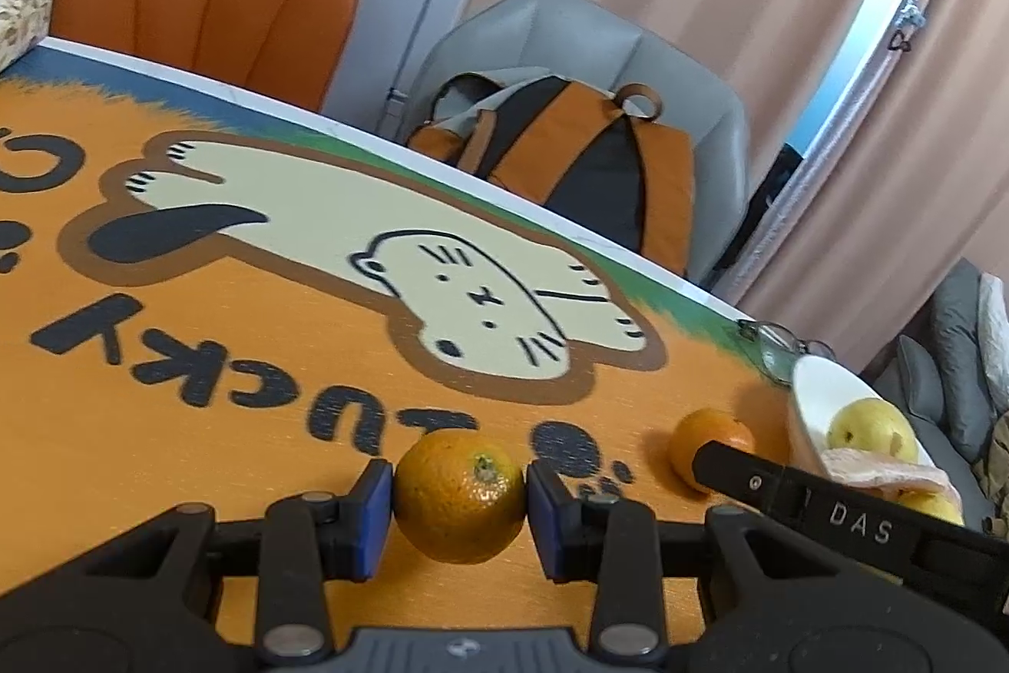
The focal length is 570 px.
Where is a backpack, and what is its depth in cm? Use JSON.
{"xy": [563, 145], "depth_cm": 63.1}
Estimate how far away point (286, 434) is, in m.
0.194
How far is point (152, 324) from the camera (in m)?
0.202
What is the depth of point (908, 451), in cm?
27.7
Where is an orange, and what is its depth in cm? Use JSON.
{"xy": [460, 495], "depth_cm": 13.2}
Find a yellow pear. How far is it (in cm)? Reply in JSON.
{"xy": [874, 426], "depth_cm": 28.5}
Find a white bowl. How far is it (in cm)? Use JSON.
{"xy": [822, 388], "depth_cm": 34.9}
